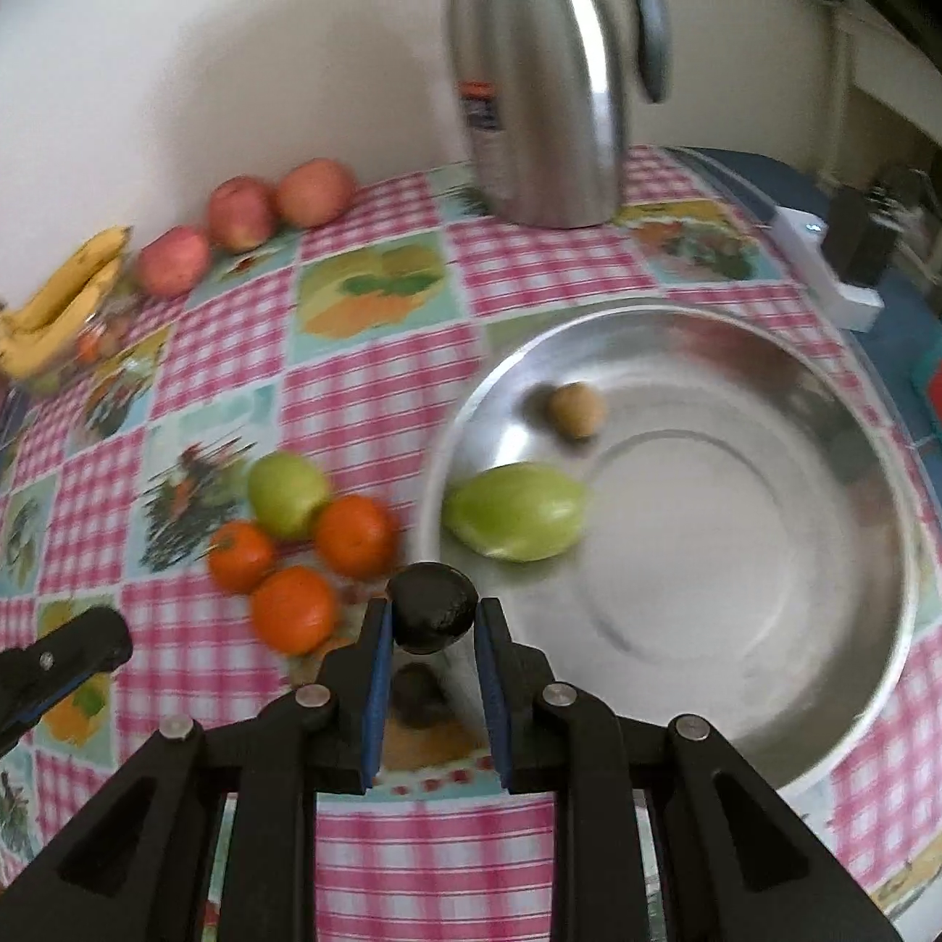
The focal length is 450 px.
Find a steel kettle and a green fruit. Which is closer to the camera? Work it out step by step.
Steel kettle: pixel (540, 148), depth: about 22.4 cm
Green fruit: pixel (521, 511), depth: about 16.2 cm
Depths: 16.2 < 22.4
Closer to the camera: green fruit
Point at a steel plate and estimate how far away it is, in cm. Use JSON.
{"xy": [738, 577], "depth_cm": 16.2}
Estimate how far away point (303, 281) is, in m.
0.308
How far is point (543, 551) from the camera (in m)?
0.167
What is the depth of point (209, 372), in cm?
29.1
